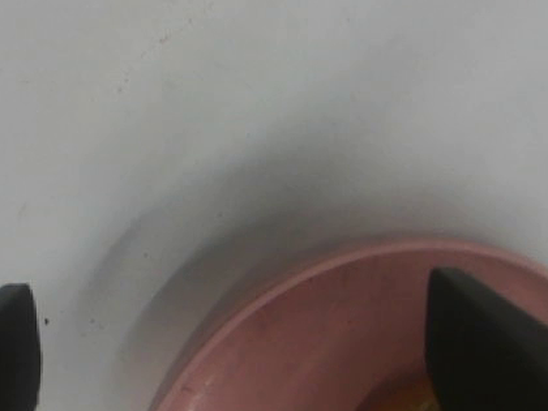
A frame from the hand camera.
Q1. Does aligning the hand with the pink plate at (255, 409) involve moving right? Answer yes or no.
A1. yes

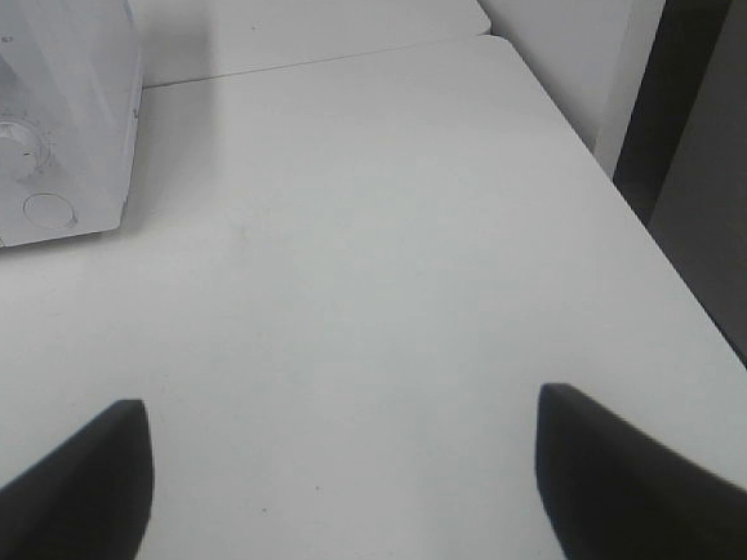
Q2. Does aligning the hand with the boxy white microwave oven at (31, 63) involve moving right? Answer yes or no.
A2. no

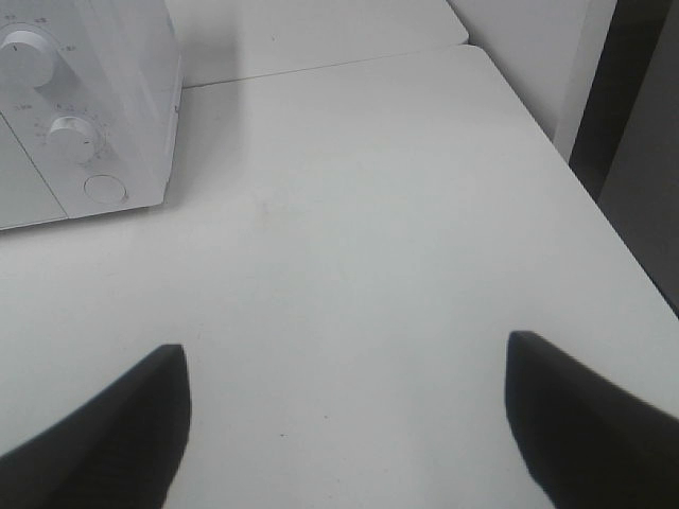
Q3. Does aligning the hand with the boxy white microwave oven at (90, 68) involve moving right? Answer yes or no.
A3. no

